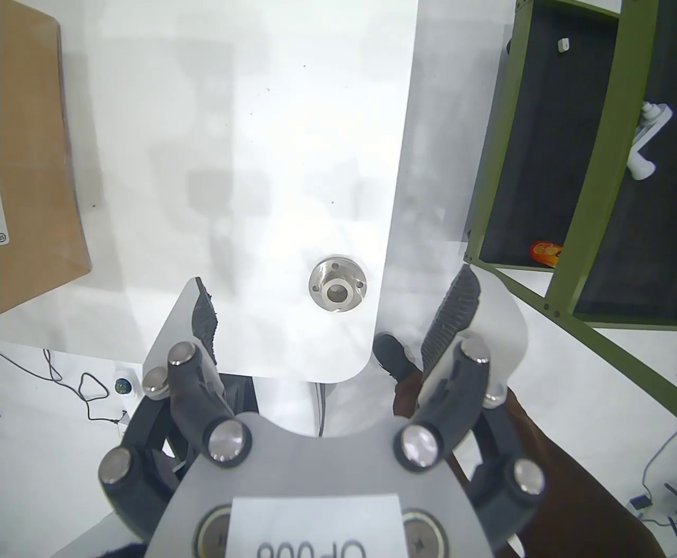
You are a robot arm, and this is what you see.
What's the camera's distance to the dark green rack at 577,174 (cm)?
About 64.1 centimetres

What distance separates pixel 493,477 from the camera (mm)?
About 65 millimetres

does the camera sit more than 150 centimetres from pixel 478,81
No

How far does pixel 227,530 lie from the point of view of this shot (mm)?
About 45 millimetres

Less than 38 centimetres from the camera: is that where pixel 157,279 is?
Yes

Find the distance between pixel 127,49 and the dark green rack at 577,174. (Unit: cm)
About 95.9 centimetres

